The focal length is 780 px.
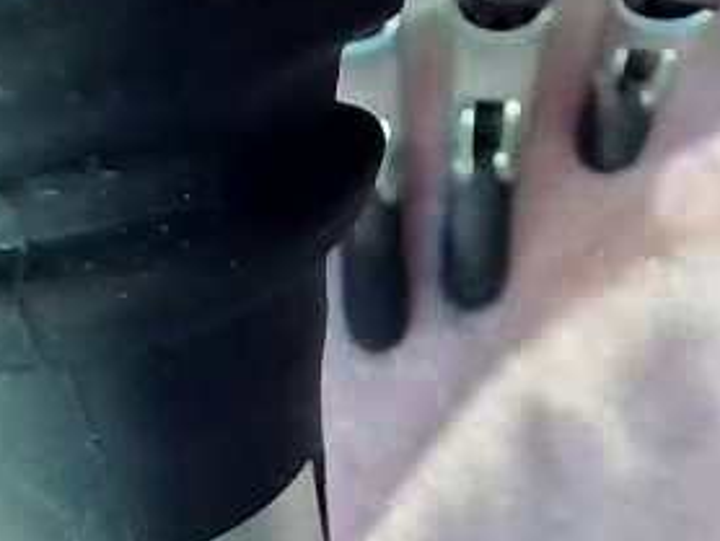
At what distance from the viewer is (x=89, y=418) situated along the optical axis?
67mm

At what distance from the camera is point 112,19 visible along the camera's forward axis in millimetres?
57

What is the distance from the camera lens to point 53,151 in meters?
0.060

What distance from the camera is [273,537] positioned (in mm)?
83

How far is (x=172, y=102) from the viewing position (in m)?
0.061

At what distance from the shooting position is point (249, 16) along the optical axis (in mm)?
62

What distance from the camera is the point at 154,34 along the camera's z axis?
0.193 feet

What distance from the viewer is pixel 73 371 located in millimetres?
65

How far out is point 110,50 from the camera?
0.059 metres
